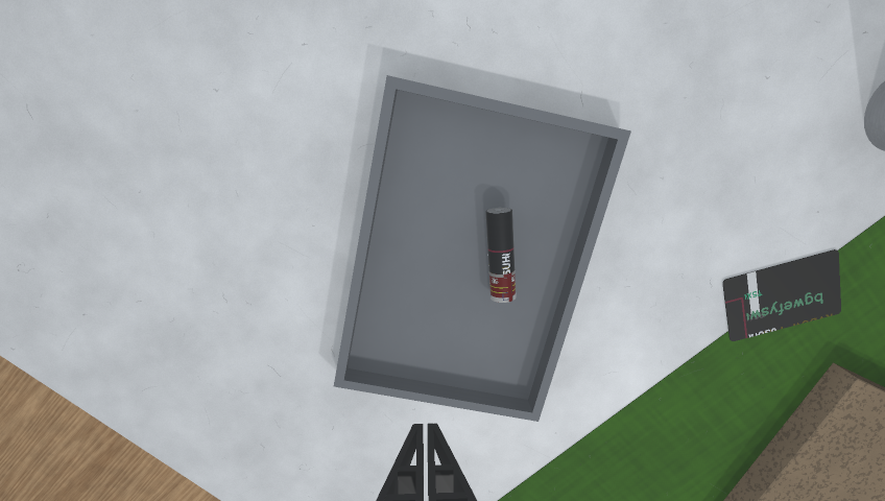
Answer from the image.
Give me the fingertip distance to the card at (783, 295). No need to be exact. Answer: 35cm.
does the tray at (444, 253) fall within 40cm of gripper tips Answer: Yes.
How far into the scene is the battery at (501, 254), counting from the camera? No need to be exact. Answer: 33cm.
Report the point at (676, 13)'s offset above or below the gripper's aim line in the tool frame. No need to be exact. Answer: 13cm up.
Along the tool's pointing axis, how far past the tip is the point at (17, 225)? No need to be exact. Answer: 23cm.
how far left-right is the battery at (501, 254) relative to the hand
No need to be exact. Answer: 5cm to the right.
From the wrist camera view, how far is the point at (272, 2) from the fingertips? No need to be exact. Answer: 28cm.
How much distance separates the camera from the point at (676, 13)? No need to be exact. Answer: 30cm.
